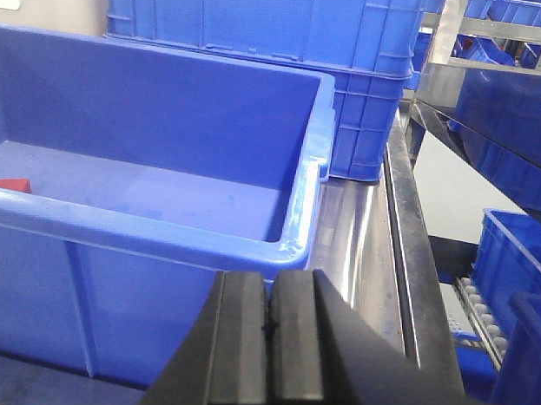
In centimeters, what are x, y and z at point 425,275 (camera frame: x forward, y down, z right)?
(46.0, 7.7, 16.2)

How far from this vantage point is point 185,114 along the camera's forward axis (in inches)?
22.30

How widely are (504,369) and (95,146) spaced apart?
64.0 centimetres

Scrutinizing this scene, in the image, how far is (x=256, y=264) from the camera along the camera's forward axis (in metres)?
0.225

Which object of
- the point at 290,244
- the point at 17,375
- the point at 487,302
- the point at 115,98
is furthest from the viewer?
the point at 487,302

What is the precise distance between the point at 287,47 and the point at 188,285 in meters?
0.413

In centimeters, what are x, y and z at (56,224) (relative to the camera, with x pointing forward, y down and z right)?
(24.1, 1.2, -11.8)

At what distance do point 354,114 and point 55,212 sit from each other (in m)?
0.442

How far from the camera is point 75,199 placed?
1.761ft

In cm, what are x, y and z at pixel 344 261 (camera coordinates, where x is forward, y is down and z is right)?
(49.5, 6.8, 8.4)

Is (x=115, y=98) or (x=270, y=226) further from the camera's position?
(x=115, y=98)

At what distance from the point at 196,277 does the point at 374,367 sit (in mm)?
195

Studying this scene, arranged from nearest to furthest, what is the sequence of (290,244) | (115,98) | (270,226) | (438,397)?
(438,397) < (290,244) < (270,226) < (115,98)

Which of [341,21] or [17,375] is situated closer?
[17,375]

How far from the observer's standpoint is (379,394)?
0.065m

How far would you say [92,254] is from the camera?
26.9cm

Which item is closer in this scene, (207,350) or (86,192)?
(207,350)

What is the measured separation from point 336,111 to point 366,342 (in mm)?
538

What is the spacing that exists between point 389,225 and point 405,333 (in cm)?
17.8

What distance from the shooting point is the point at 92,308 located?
0.293 meters

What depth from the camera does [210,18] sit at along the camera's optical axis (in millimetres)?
573

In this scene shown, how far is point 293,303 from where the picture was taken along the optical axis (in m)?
0.098

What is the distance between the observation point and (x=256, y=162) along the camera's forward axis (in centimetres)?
58.6
